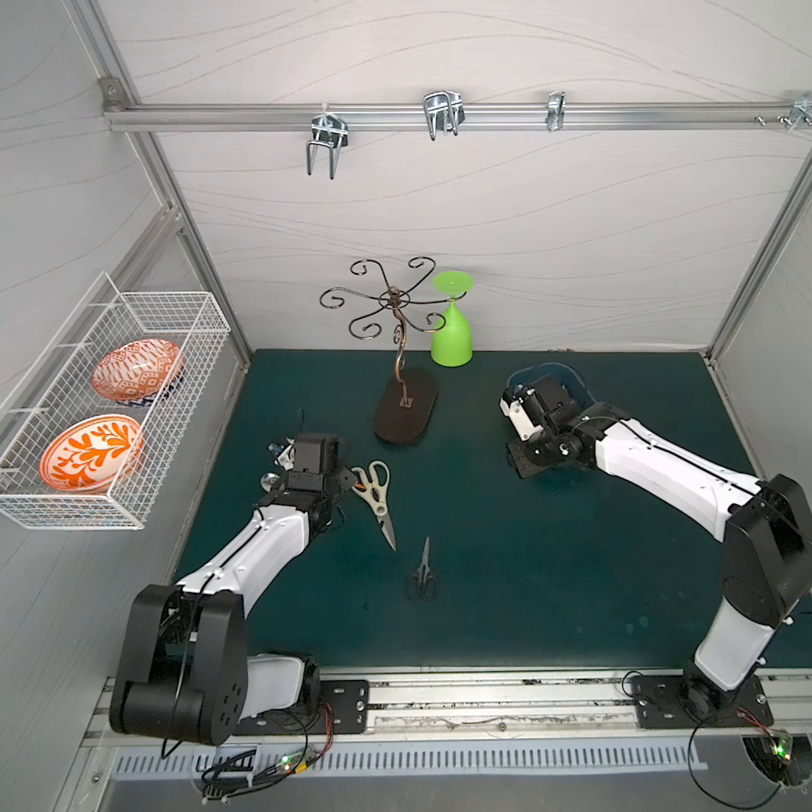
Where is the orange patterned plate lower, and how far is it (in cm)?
(107, 448), 65.3 cm
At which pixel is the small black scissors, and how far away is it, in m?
(421, 582), 0.872 m
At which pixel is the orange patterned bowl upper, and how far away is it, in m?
(131, 371), 0.736 m
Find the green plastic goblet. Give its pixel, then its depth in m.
(453, 335), 0.945 m
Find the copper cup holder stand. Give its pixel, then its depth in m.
(404, 413), 1.108 m
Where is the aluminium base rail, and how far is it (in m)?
(405, 705), 0.764 m
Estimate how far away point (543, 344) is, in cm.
126.4
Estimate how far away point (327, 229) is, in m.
1.019
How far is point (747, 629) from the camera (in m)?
0.546
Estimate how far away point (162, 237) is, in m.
0.880
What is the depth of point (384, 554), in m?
0.916
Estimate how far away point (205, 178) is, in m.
0.915
